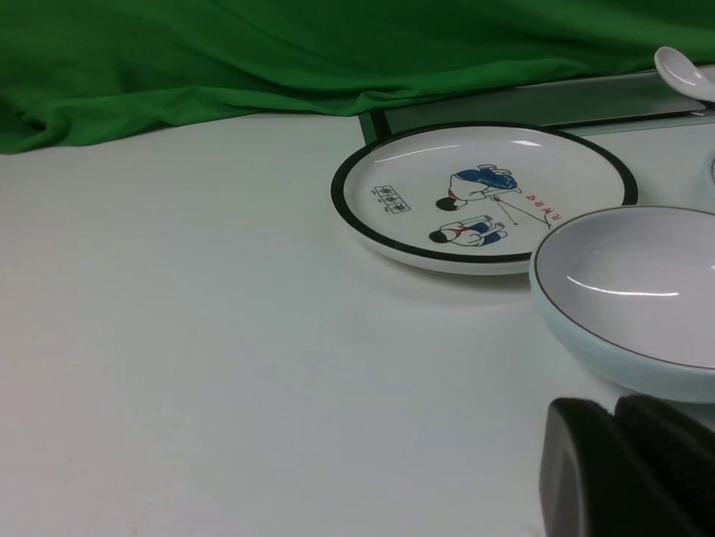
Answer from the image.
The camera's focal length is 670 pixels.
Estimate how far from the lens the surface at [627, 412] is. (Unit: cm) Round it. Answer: 11 centimeters
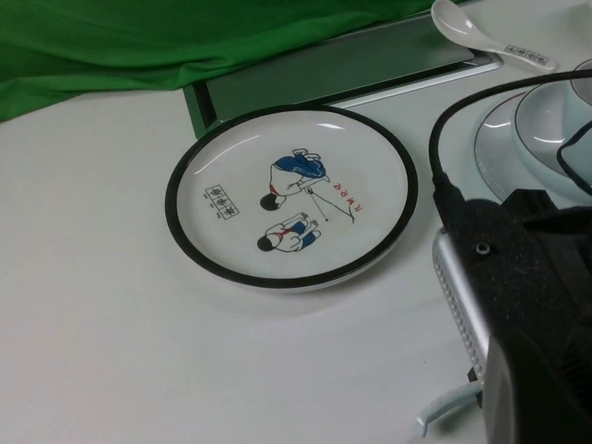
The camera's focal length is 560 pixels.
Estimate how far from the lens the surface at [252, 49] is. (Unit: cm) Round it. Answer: 55 centimeters
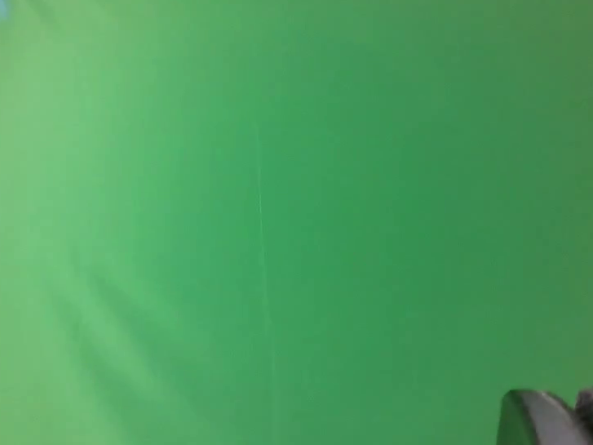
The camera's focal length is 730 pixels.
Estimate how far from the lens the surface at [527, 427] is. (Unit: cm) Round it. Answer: 10 centimeters
